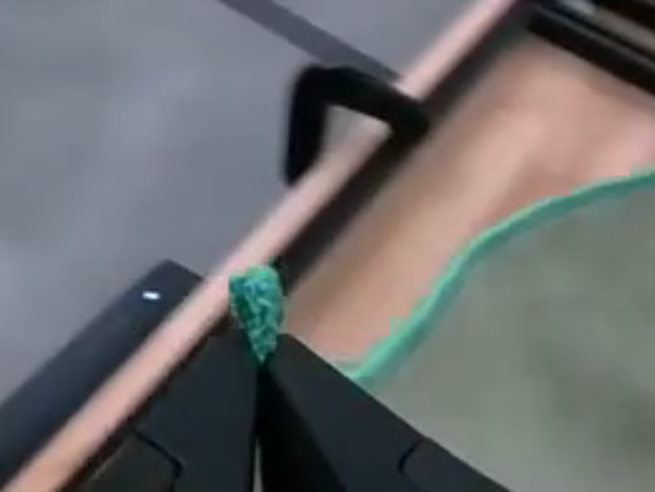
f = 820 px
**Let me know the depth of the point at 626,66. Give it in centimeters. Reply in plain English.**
Maybe 58.4 centimetres.

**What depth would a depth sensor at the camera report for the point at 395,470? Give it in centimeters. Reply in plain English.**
Roughly 6.9 centimetres.

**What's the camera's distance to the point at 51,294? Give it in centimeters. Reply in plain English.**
Approximately 144.2 centimetres.

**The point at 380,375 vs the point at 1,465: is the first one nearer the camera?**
Yes.

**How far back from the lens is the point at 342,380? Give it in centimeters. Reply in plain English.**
The depth is 8.9 centimetres.

